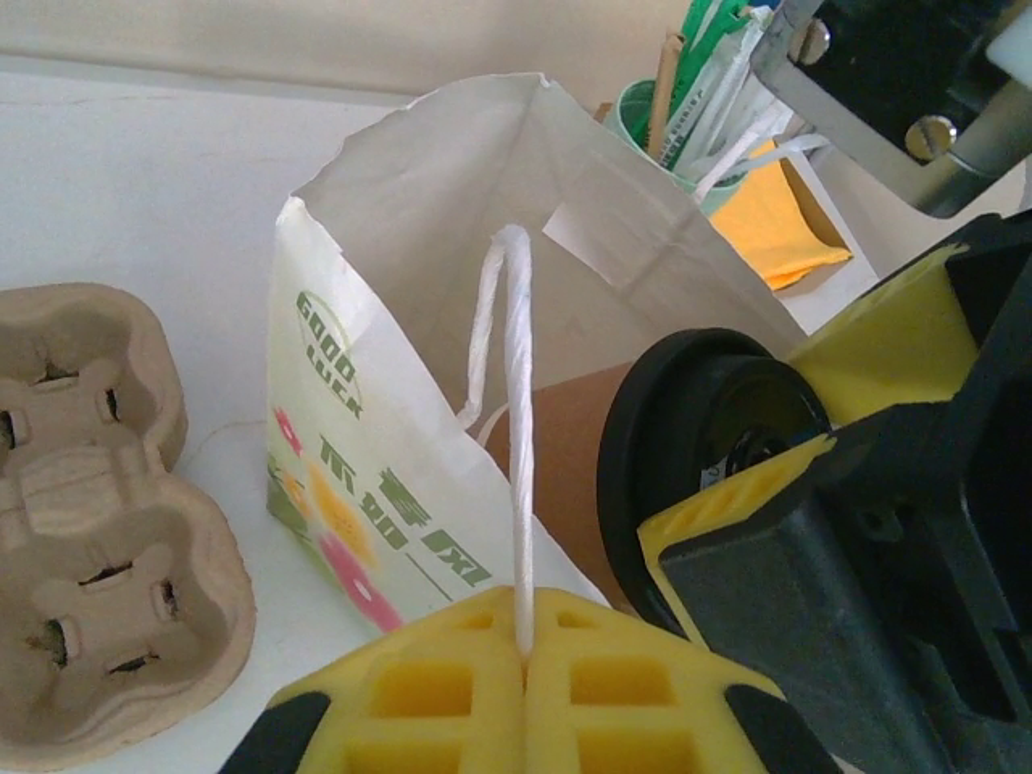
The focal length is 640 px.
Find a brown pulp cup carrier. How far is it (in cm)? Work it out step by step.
Location: (126, 600)
Edges: (127, 295), (127, 744)
Size in pixels = 744 - 295 = 449 px
True size ~ 20.4 cm
Depth = focal length * true size / size in pixels = 640 * 20.4 / 449 = 29.1 cm
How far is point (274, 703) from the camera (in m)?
0.062
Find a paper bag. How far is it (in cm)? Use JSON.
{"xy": [395, 500], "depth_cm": 18.1}
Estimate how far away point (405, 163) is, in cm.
21.4
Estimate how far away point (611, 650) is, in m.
0.072
